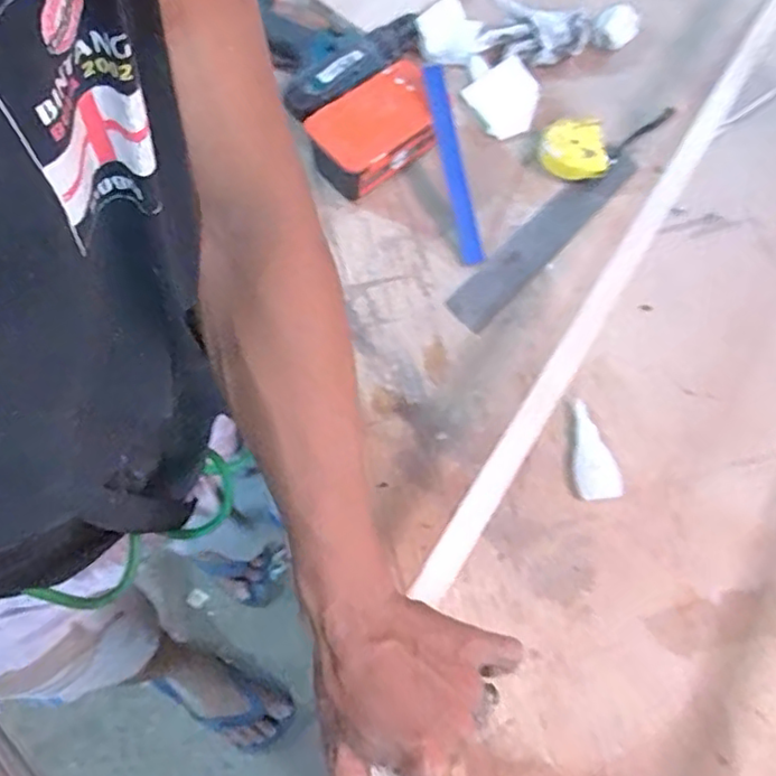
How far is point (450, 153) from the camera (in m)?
0.70
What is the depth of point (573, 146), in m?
0.71
